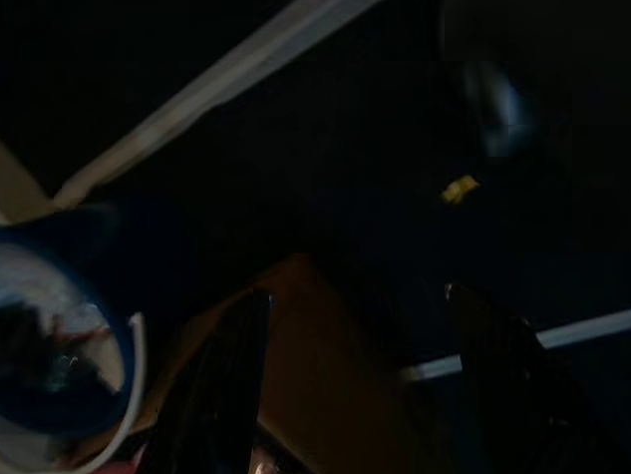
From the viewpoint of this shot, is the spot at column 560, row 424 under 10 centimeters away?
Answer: yes
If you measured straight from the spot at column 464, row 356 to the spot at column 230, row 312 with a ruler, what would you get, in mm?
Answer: About 61 millimeters, straight-line.
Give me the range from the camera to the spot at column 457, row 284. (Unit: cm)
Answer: Around 10.2 centimeters.
